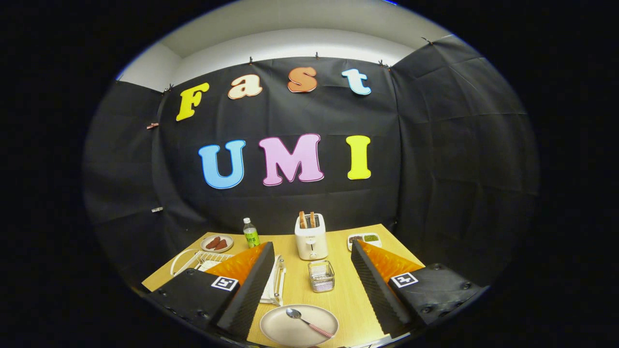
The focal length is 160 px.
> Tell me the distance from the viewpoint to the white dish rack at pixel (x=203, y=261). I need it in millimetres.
490 mm
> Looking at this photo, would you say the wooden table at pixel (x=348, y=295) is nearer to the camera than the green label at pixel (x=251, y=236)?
yes
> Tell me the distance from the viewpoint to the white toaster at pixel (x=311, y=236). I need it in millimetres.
550 mm
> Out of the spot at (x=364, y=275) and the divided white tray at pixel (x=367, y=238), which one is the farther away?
the divided white tray at pixel (x=367, y=238)
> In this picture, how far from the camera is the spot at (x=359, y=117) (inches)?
35.3 in
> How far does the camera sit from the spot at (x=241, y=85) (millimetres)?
788 mm
